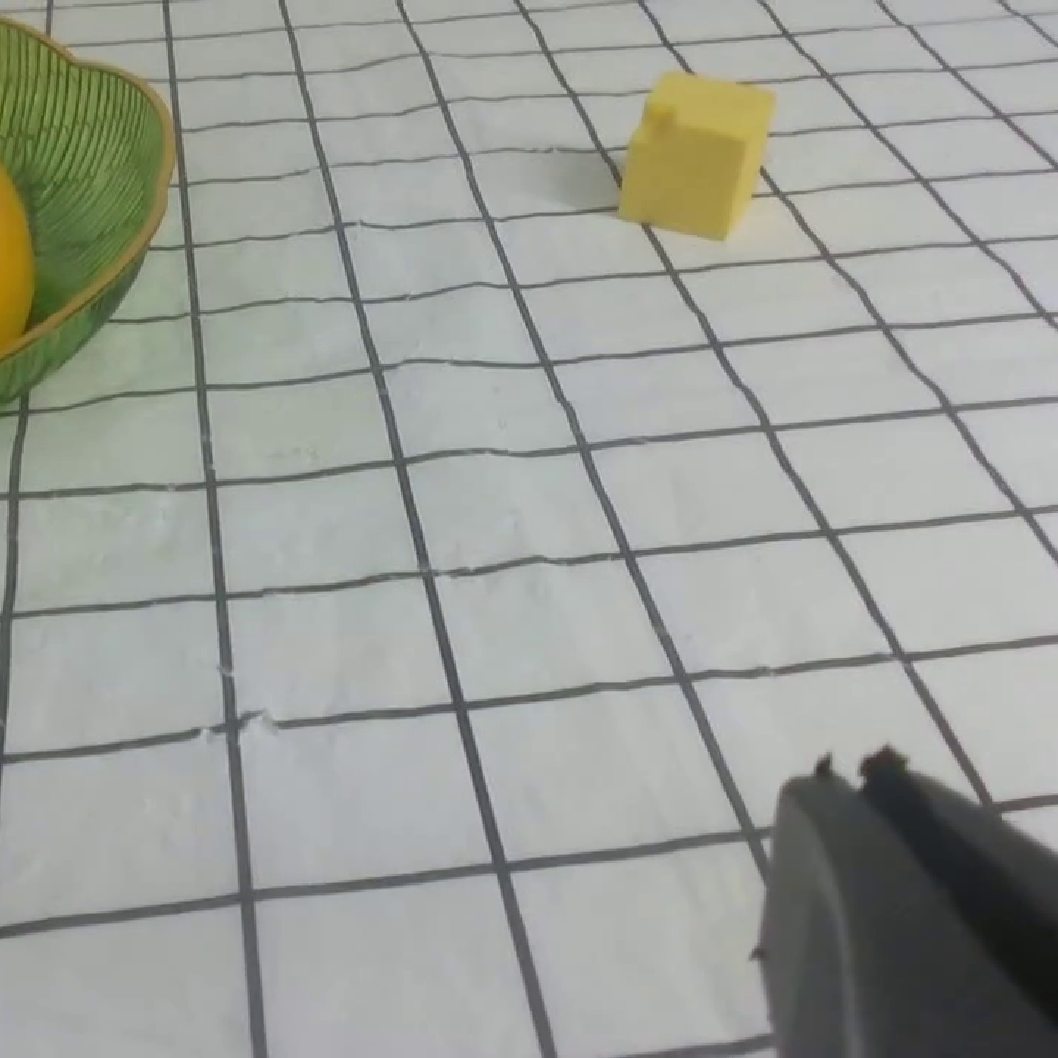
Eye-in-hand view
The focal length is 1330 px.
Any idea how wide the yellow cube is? approx. 4.1 cm
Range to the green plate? approx. 43.3 cm
